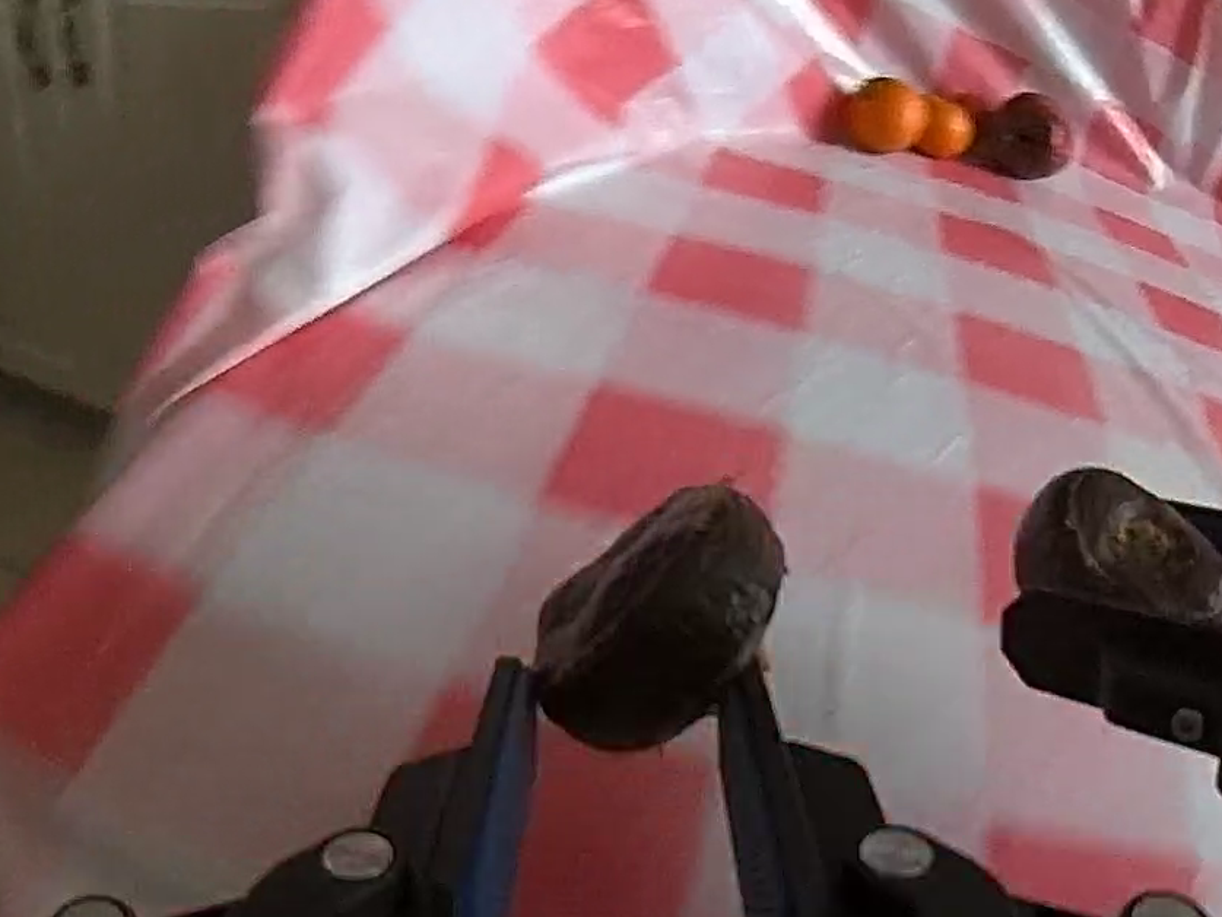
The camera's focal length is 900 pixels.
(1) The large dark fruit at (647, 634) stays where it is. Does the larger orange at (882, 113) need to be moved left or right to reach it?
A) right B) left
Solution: B) left
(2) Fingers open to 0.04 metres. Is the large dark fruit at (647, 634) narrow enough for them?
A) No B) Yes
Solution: B) Yes
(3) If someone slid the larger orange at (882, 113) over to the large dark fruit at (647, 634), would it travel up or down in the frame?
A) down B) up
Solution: A) down
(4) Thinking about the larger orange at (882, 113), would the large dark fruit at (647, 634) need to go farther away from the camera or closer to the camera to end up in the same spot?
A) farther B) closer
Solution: A) farther
